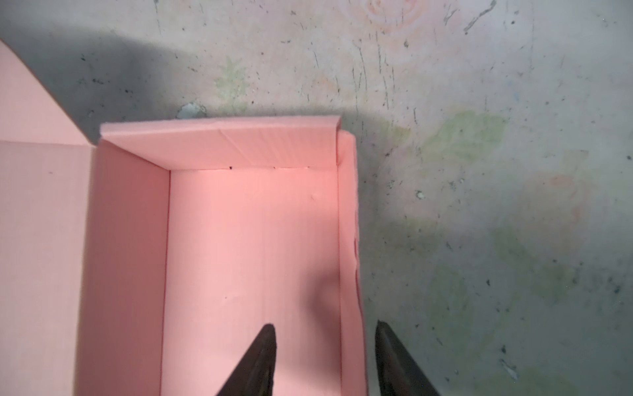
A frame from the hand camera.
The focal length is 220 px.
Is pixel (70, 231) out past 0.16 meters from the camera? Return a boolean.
false
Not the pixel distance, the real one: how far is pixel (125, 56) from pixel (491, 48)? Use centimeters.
22.9 centimeters
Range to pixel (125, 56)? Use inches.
5.5 inches
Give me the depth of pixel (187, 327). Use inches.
4.9 inches
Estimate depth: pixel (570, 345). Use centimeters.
12.3 centimeters
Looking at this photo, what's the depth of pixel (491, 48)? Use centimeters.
13.9 centimeters
